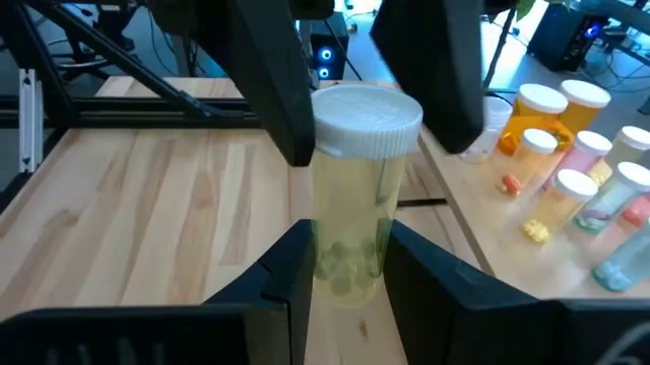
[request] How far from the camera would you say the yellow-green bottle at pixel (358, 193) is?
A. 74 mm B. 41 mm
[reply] A
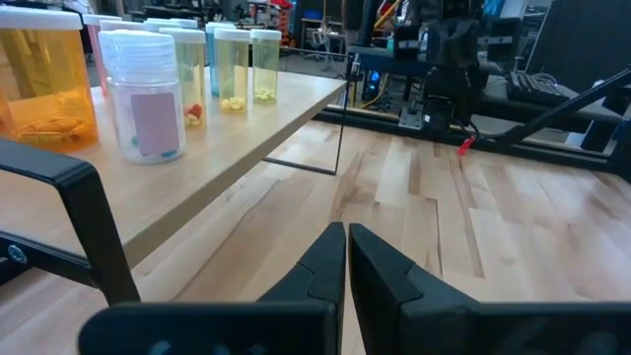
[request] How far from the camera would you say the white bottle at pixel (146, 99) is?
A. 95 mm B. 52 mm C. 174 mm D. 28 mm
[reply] C
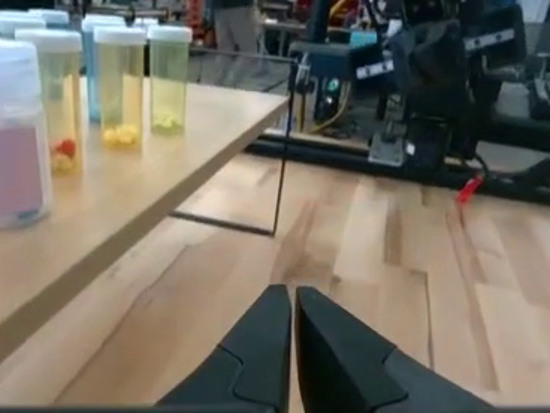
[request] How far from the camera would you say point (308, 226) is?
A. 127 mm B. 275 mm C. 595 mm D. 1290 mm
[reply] C
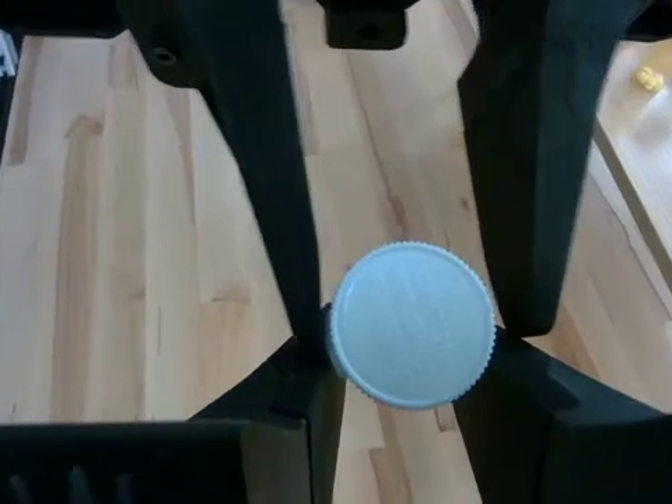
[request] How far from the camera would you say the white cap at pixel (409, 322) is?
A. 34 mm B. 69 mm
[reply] B
